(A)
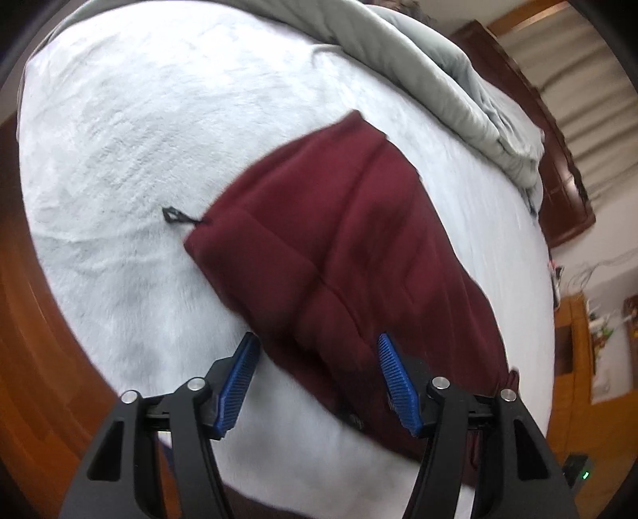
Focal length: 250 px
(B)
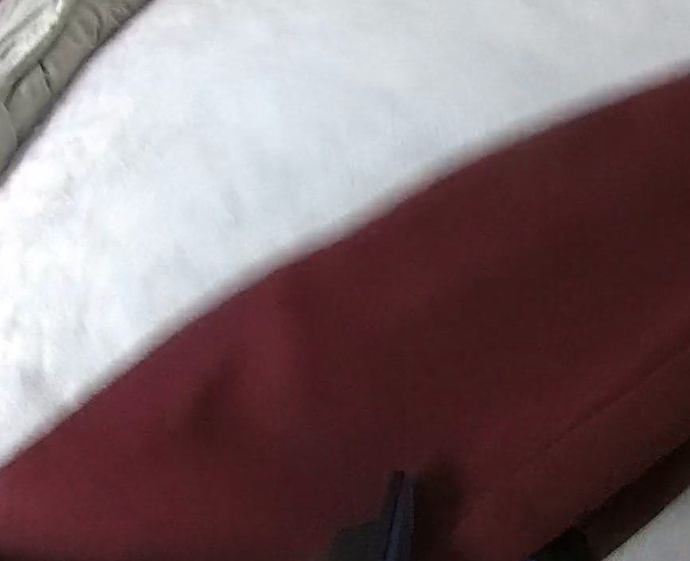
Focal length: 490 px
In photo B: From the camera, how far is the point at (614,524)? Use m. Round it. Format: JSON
{"value_m": 0.10}

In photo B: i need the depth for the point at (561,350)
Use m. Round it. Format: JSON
{"value_m": 0.13}

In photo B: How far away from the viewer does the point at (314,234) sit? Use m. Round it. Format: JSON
{"value_m": 0.24}

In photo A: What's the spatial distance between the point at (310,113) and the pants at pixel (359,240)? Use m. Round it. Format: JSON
{"value_m": 0.14}

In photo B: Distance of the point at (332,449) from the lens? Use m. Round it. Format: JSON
{"value_m": 0.14}

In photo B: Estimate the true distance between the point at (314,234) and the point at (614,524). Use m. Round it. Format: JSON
{"value_m": 0.18}

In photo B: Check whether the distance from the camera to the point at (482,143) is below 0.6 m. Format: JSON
{"value": true}

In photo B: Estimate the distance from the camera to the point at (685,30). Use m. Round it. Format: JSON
{"value_m": 0.23}

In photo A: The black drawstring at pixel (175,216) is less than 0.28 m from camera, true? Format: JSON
{"value": true}

